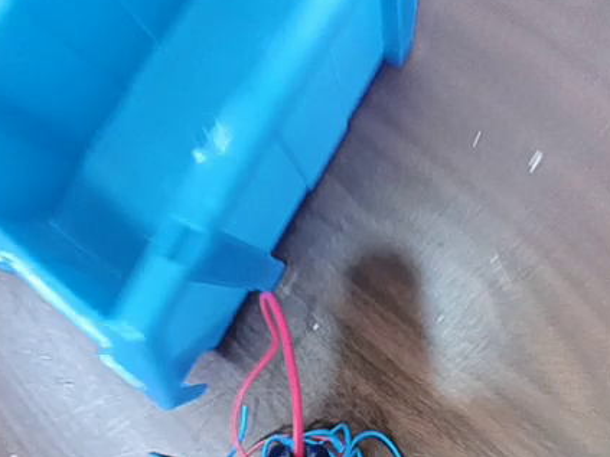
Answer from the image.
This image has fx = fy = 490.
Prompt: Depth reading at the spot at x=232, y=140? Reply in plain English.
Response: The depth is 137 millimetres.

Prompt: From the viewpoint of this shot, is the spot at x=212, y=302 under 500 millimetres away?
Response: Yes.

Prompt: Work out how far the spot at x=279, y=26 is from the camera's viewpoint. Reply in plain English.
Response: 265 millimetres, roughly.

Prompt: Of the spot at x=232, y=193 and the spot at x=558, y=224, which one is farther from the camera? Reply in plain English.
Response: The spot at x=558, y=224 is deeper.

Prompt: Is the distance from the camera to the spot at x=580, y=205 smaller than the distance from the camera to the spot at x=263, y=186?
Response: No.

